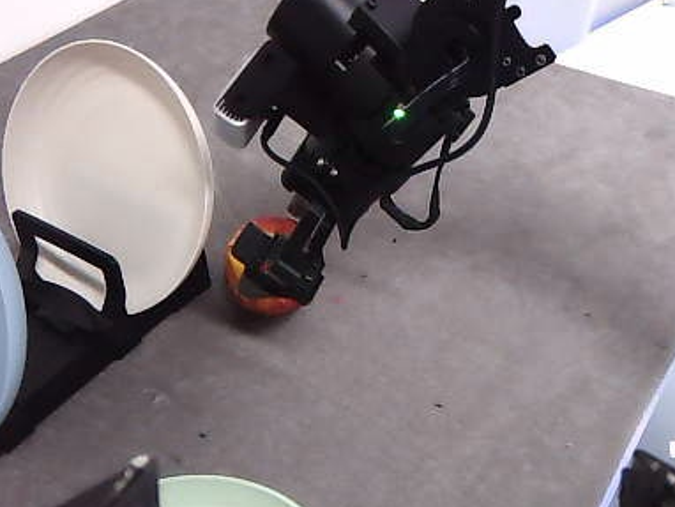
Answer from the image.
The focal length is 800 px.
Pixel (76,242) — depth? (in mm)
595mm
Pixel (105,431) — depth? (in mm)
556mm
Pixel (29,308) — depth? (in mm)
625mm
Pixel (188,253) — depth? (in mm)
589mm
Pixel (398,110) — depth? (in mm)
482mm
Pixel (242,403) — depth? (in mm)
568mm
